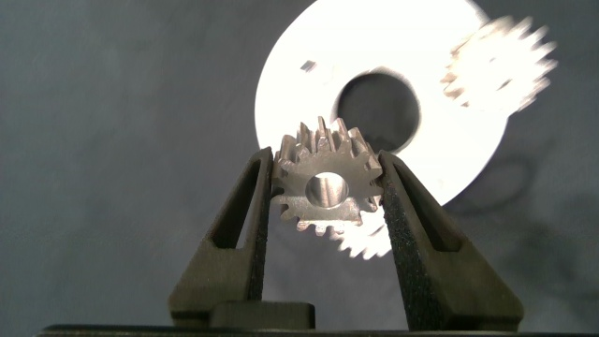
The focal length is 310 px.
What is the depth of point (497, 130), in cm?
16.2
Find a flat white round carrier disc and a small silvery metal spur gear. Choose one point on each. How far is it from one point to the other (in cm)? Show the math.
Flat white round carrier disc: pixel (290, 84), depth ≈ 17.2 cm
Small silvery metal spur gear: pixel (325, 187), depth ≈ 11.8 cm
Difference across the image ≈ 5.7 cm
Depth difference = 17.2 - 11.8 = 5.4 cm
Total distance = √(difference across the image² + depth difference²) = √(5.7² + 5.4²) = 7.9 cm
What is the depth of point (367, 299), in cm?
22.1
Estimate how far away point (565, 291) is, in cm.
20.3
